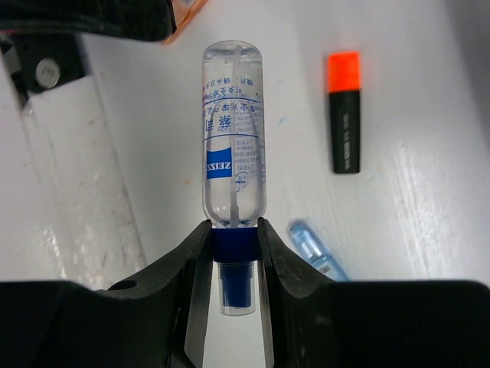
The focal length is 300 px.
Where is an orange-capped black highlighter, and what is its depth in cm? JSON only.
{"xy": [342, 83], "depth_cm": 25.8}
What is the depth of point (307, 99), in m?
0.280
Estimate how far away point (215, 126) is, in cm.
14.1
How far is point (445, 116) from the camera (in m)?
0.258
